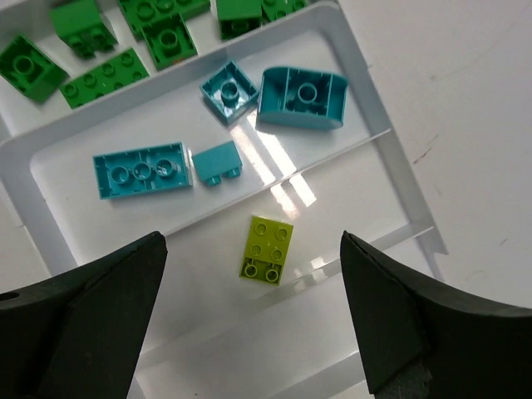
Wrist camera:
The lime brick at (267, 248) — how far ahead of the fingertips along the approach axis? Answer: 4.7 cm
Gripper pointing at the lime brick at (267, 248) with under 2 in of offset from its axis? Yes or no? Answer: No
